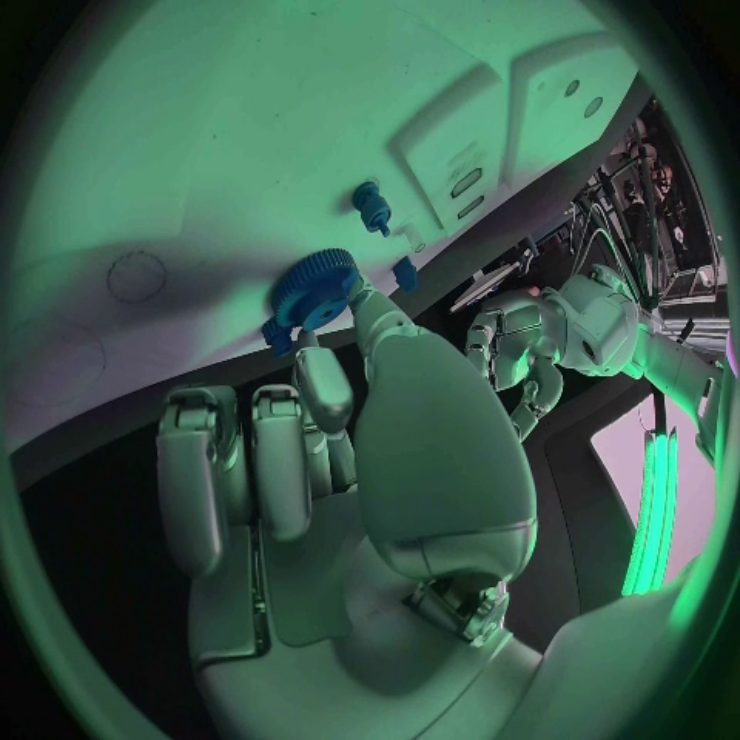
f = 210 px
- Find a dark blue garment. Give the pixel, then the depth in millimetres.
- I can't tell, because I don't see any dark blue garment.
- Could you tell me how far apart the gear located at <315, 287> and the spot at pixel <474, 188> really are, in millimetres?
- Around 123 millimetres.
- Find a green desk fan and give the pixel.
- I don't see the green desk fan anywhere in the frame.
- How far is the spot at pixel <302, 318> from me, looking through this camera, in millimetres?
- Around 129 millimetres.
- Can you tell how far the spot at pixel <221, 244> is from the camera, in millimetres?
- Around 69 millimetres.
